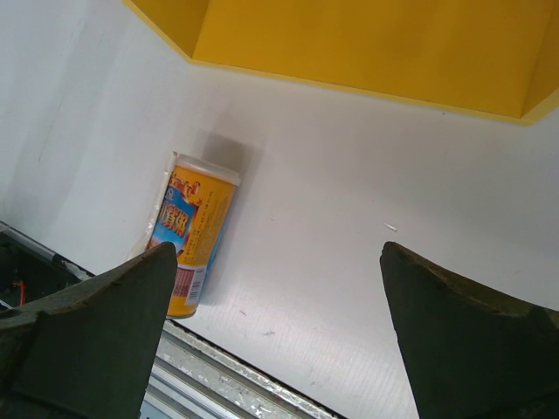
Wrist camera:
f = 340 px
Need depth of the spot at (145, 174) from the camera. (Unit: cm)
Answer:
38.8 centimeters.
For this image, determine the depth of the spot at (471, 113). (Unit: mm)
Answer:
299 millimeters.
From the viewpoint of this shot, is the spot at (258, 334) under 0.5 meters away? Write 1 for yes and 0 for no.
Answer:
1
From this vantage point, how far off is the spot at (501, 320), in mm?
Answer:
68 millimeters.
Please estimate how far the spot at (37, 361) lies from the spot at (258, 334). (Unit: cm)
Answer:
29.1 centimeters.
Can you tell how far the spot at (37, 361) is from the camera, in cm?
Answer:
6.5 centimeters.
